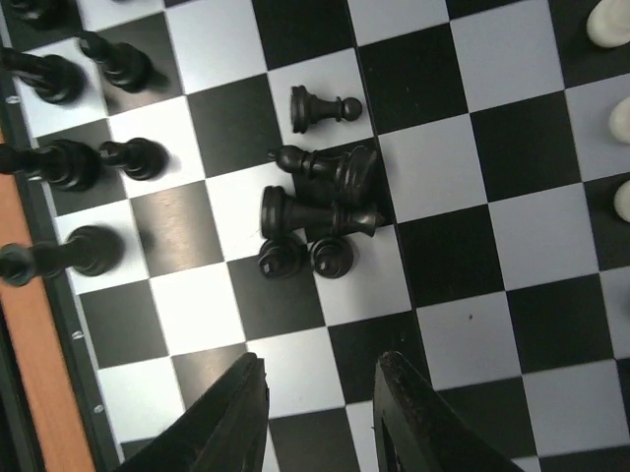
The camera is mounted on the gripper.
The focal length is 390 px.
Relative to the camera, the spot at pixel x=65, y=325 is deeper than the spot at pixel x=502, y=110 by 24mm.
From the lens, the spot at pixel x=480, y=15 is about 128mm away.
Between the spot at pixel x=480, y=15 and the spot at pixel x=426, y=160, the distance is 51mm.
distance from the spot at pixel x=502, y=110 to the spot at pixel x=65, y=325 is roughly 183mm
Measured in 3D, the distance from the spot at pixel x=284, y=379 to the spot at pixel x=332, y=283 is 41mm.
The distance between the lens and the spot at pixel x=332, y=283 is 140mm.
The estimated depth of the spot at pixel x=284, y=379 from the camera is 146mm.
Looking through the camera, the spot at pixel x=426, y=160 is about 133mm away.
